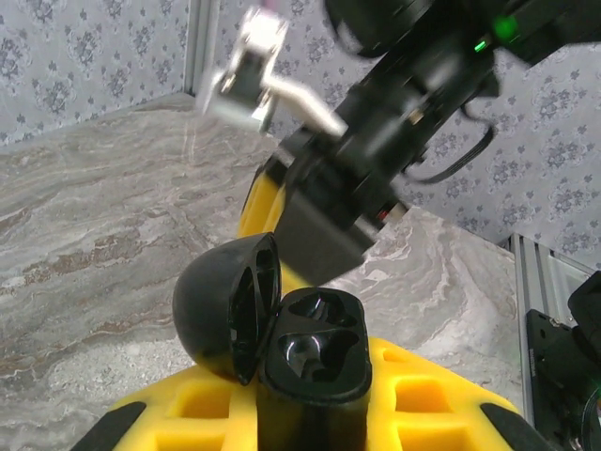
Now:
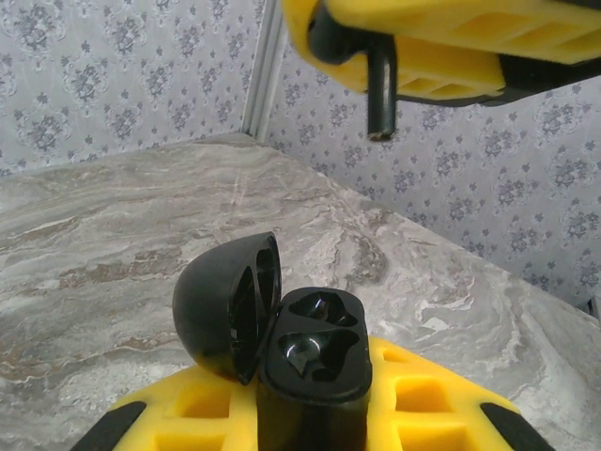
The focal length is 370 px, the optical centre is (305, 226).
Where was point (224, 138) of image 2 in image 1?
[167, 101]
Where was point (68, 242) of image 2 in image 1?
[23, 237]
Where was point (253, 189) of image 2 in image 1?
[202, 158]
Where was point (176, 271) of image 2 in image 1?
[136, 253]
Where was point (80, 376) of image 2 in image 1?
[64, 363]
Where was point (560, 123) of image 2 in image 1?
hidden
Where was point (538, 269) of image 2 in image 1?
[469, 212]
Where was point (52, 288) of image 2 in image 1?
[18, 285]
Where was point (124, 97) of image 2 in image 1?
[52, 69]
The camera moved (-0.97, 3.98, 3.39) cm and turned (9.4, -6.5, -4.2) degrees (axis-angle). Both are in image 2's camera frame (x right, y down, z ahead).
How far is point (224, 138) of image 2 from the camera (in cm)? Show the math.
Match in image 1: (167, 101)
Lens distortion: small
Without the rotation = (167, 101) rotated by (-9.4, 6.5, 4.2) degrees = (224, 161)
Parallax in y = 161 − 138 = 23 px
Pixels from centre = 161 − 226 = -65 px
Depth = (focal length × move down − pixels from centre × move ahead) ÷ parallax = (370 × 3.98 − (-65) × 3.39) ÷ 23 = (1472.6 − (-220.35)) ÷ 23 = 1692.95 ÷ 23 = 73.6 cm
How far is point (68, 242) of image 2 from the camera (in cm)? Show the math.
Match in image 1: (23, 237)
Lens distortion: small
Without the rotation = (23, 237) rotated by (-9.4, 6.5, 4.2) degrees = (79, 277)
Parallax in y = 277 − 242 = 35 px
Pixels from centre = 277 − 226 = 51 px
Depth = (focal length × move down − pixels from centre × move ahead) ÷ parallax = (370 × 3.98 − 51 × 3.39) ÷ 35 = (1472.6 − 172.89) ÷ 35 = 1299.71 ÷ 35 = 37.1 cm
